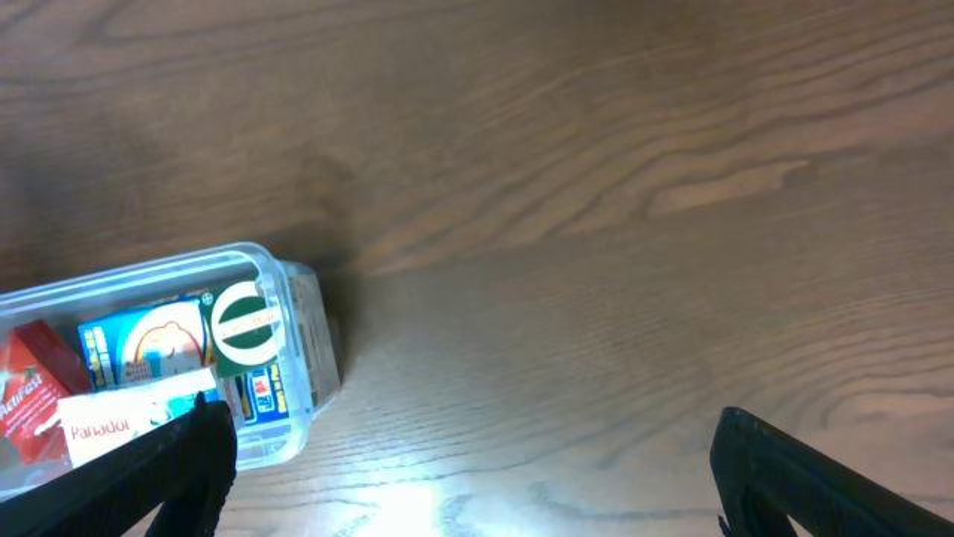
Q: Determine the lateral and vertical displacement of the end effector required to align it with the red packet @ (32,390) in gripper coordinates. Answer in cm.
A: Left: 30.4 centimeters; down: 14.3 centimeters.
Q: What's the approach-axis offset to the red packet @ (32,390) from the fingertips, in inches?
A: 7.5 inches.
